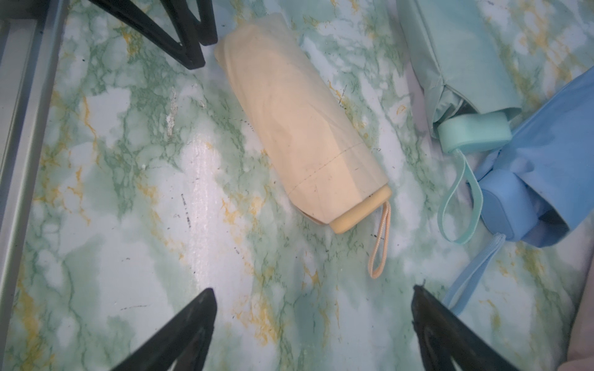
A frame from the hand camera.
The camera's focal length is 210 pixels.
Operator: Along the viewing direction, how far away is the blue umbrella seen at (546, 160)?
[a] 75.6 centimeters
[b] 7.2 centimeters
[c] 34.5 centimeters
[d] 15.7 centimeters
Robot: [d]
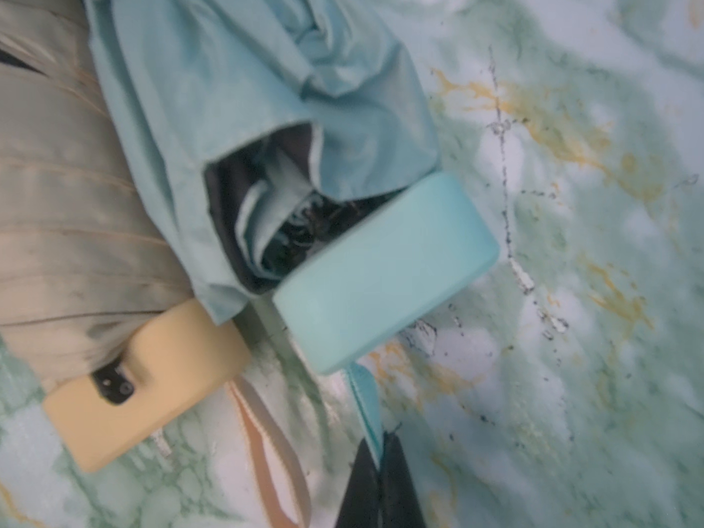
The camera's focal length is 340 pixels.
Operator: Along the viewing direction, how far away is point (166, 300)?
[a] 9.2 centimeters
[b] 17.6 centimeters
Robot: [a]
